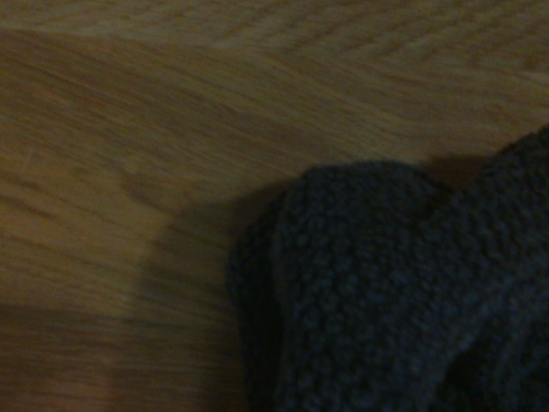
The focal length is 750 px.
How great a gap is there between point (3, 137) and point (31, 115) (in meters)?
0.01

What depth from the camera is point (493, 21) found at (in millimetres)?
256

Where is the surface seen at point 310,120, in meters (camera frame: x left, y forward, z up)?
(-0.012, 0.244, 0.028)

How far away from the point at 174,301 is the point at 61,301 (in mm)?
34

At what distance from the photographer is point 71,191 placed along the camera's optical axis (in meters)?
0.24

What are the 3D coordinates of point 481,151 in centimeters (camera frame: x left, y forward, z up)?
(-6.5, 24.1, 1.7)

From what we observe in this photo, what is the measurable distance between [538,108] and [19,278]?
0.17m

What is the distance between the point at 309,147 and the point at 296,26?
1.73 inches

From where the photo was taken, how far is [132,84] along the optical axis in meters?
0.25

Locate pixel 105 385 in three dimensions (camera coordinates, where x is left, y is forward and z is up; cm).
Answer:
(4.9, 21.9, -5.2)

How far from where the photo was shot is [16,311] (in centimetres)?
22.5

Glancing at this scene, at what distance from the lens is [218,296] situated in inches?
8.87

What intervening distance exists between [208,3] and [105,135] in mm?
58

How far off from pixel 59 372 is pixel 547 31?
18.9 centimetres

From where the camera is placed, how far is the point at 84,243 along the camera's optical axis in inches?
9.10

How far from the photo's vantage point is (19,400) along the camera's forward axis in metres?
0.22

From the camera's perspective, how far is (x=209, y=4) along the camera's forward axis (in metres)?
0.26

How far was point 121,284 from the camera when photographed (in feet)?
0.74
